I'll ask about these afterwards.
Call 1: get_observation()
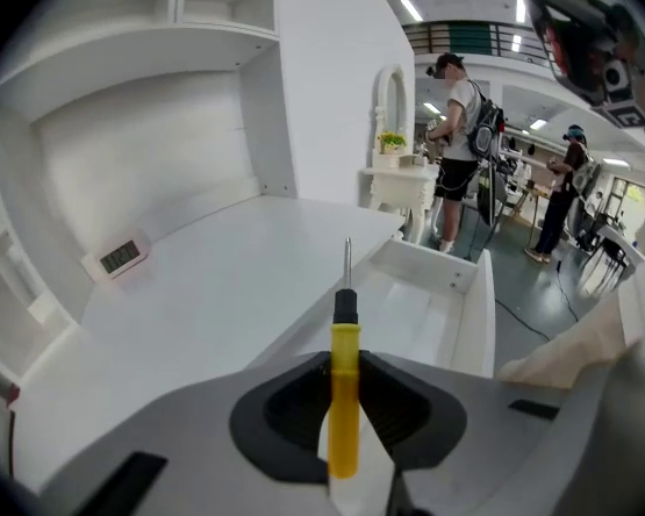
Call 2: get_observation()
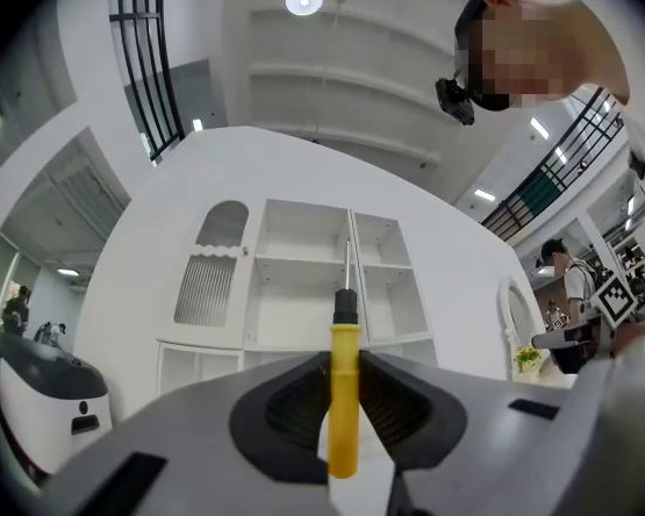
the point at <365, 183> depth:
146.5 cm
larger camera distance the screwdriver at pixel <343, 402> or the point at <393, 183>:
the point at <393, 183>
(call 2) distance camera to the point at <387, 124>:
395.2 cm
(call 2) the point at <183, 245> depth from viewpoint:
58.8 cm
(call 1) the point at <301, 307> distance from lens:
19.8 cm
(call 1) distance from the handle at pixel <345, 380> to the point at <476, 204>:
221.3 cm
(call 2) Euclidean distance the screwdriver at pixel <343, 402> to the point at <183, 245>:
75.1 cm
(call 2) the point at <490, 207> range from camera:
498.8 cm
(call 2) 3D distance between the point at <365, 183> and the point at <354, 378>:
159.7 cm
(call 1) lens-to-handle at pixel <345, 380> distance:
9.6 cm
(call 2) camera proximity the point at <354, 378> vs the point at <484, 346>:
the point at <354, 378>
